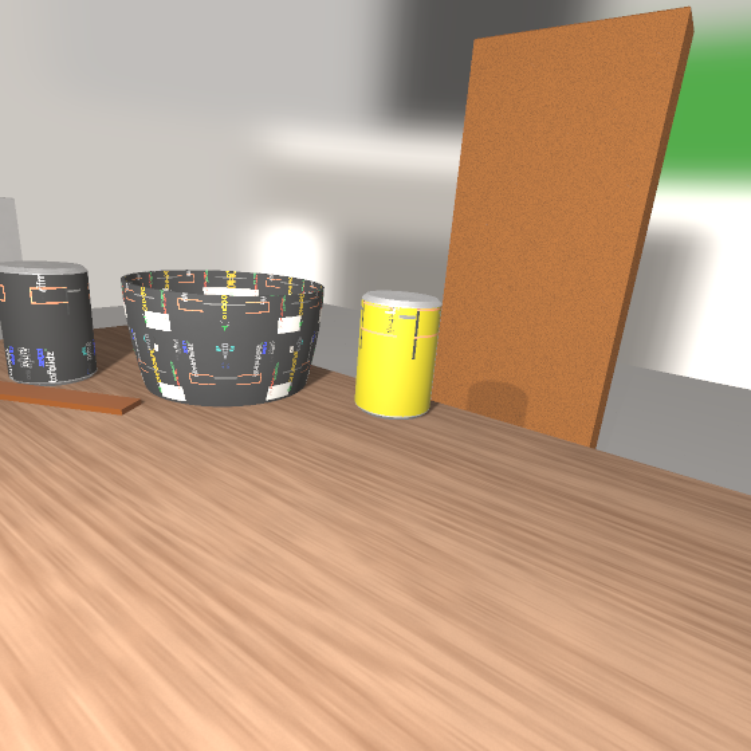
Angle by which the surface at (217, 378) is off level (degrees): 79
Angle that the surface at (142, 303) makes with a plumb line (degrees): 3
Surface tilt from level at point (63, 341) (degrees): 90
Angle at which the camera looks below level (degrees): 17
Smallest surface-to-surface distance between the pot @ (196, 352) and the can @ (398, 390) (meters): 0.047
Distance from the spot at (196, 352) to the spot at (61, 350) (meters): 0.145
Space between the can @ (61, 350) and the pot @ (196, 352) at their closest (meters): 0.035
